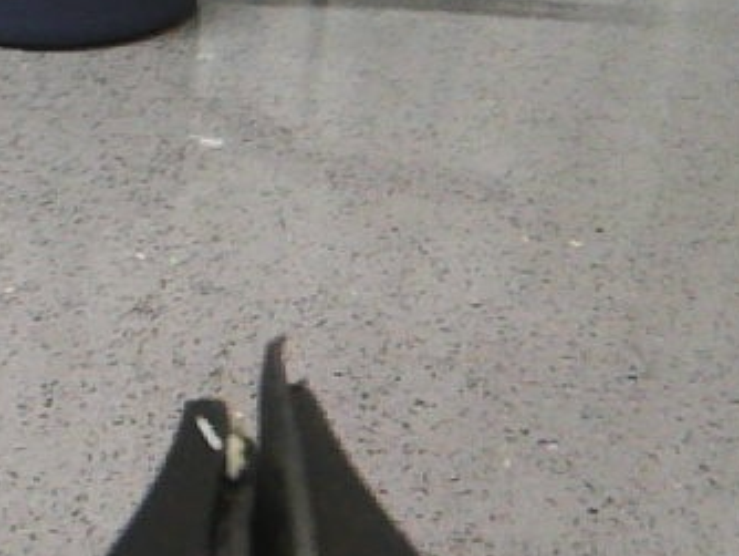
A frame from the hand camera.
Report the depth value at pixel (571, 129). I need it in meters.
0.464 m
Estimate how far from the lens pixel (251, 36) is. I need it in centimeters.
50.8 cm
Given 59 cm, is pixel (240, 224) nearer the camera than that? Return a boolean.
True
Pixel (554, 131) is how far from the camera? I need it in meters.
0.462 m
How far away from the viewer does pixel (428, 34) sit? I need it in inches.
21.2 in
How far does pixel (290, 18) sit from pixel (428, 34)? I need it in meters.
0.068 m
